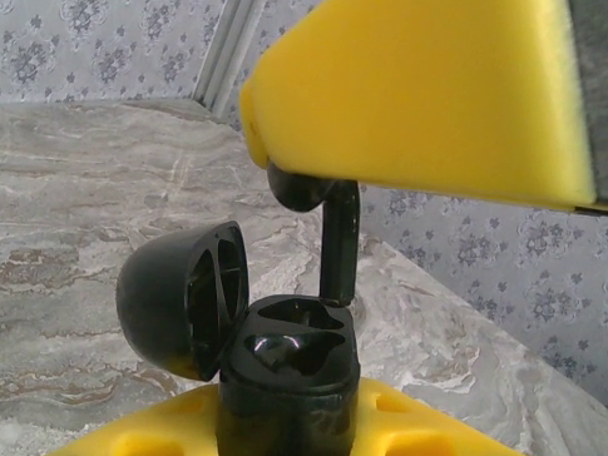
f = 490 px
Is the spot at (242, 39) farther from the camera than the spot at (16, 234)? (yes/no) Yes
Is the spot at (438, 224) farther from the camera than the spot at (114, 285)? (yes/no) Yes
Is the spot at (347, 192) farther from the camera than the spot at (478, 222)? (yes/no) No
How far back from the lens is the spot at (513, 343) (m)? 0.583 metres
What distance separates the spot at (438, 224) from the spot at (513, 343) (m)? 0.185 metres
Could you work out the distance between the spot at (114, 285) and the spot at (478, 222) (m)? 0.477 metres
